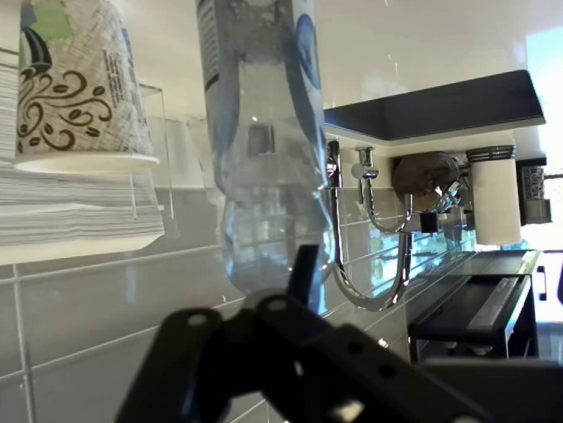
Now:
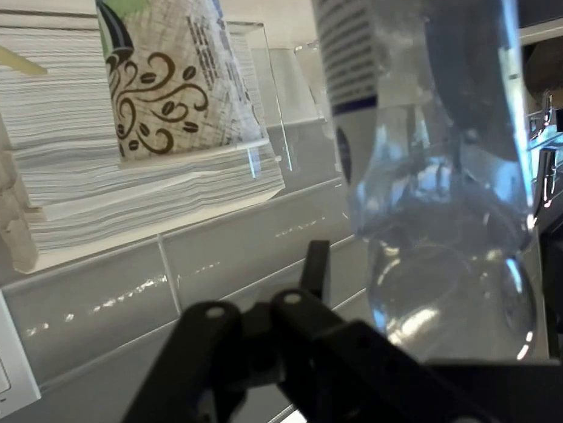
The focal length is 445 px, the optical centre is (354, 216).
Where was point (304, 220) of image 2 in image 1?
[179, 281]
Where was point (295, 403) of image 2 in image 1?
on the gripper
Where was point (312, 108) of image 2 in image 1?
[199, 176]
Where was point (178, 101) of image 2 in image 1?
[84, 110]
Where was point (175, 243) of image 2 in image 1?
[34, 286]
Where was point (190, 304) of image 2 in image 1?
[40, 354]
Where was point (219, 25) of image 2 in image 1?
[129, 64]
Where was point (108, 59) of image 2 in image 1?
[24, 71]
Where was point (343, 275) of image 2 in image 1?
hidden
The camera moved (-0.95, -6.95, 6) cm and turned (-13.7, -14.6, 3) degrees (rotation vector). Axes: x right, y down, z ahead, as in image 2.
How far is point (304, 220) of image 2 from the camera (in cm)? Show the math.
Match in image 1: (179, 281)
Lens distortion: small
With the camera's turn undone = (179, 281) rotated by (13.7, 14.6, -3) degrees = (302, 178)
Parallax in y = 178 - 220 = -42 px
Pixels from centre = 178 - 216 = -38 px
Depth = (focal length * move down - pixels from centre * move ahead) / parallax = (445 * (-6.95) - (-38) * 6) / (-42) = (-3092.75 - (-228)) / (-42) = -2864.75 / (-42) = 68.2 cm
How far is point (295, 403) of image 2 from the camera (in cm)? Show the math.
Match in image 1: it moves with the camera, so can't triangulate
Depth ~ 11.3 cm
